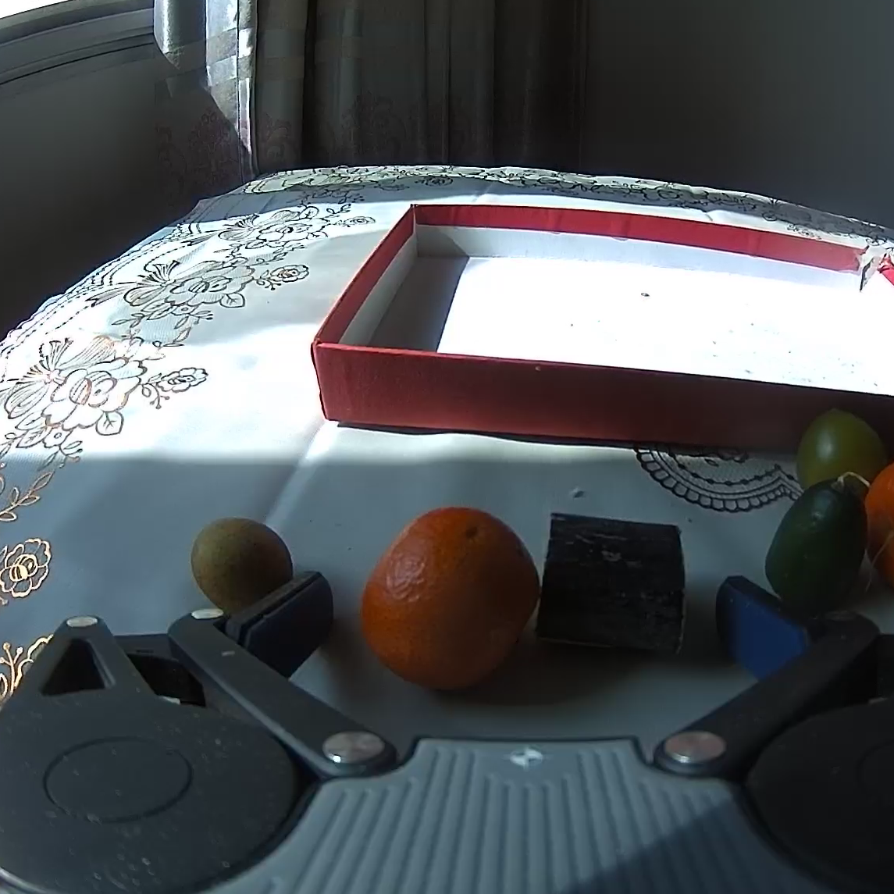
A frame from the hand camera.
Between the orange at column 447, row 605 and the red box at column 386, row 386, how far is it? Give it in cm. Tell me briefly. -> About 10.5 centimeters, straight-line.
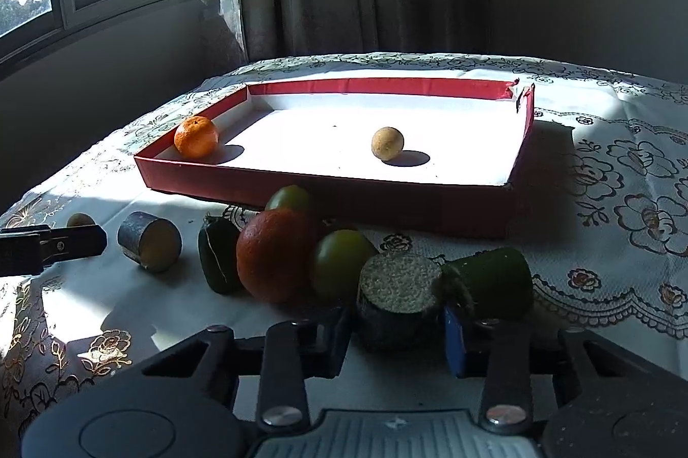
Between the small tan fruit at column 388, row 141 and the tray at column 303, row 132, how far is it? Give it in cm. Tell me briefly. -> About 11.4 centimeters, straight-line.
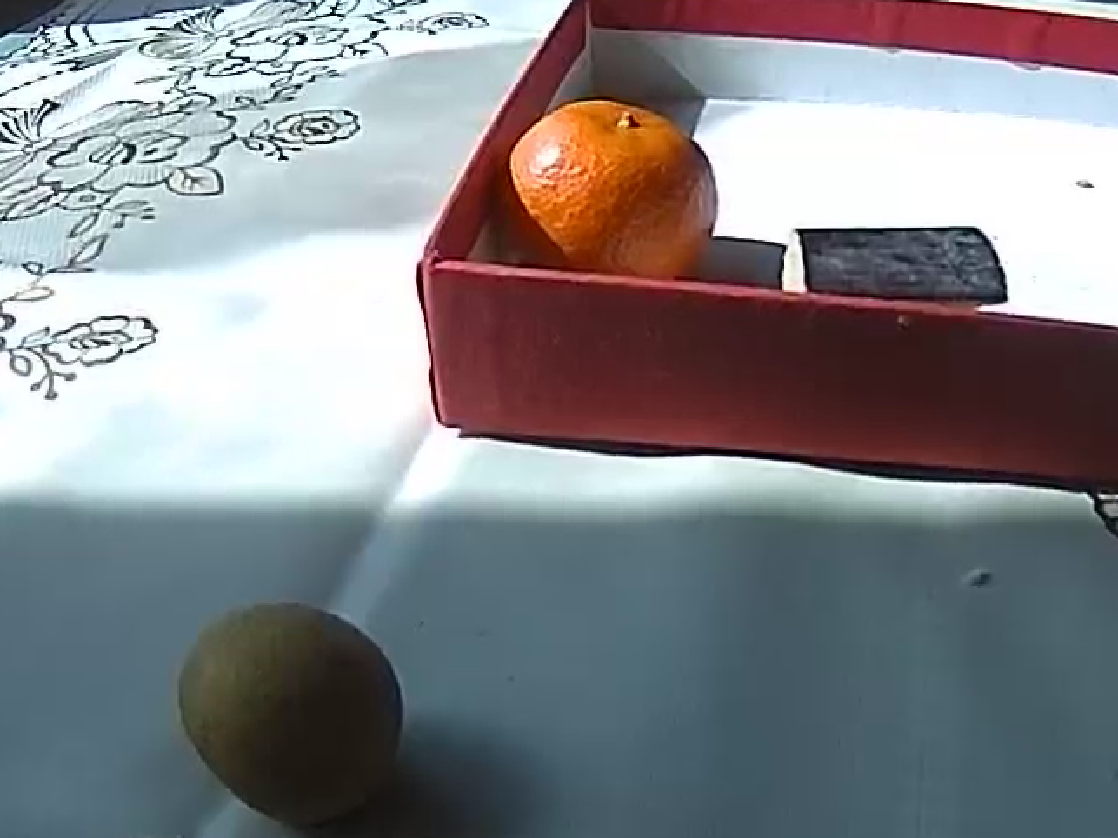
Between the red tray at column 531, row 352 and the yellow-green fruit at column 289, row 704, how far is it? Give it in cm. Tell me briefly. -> About 8.6 centimeters, straight-line.
